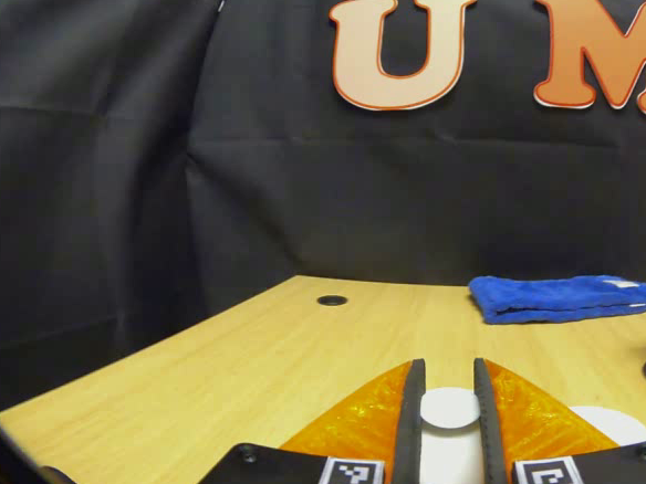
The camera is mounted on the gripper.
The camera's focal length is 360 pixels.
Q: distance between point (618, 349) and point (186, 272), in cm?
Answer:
83.3 cm.
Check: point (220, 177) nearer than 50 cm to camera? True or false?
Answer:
False.
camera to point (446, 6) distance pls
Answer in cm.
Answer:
52.8 cm.
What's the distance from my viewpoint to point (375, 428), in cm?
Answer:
9.6 cm.
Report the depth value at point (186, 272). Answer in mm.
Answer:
786 mm.
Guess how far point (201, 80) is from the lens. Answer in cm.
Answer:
73.0 cm.
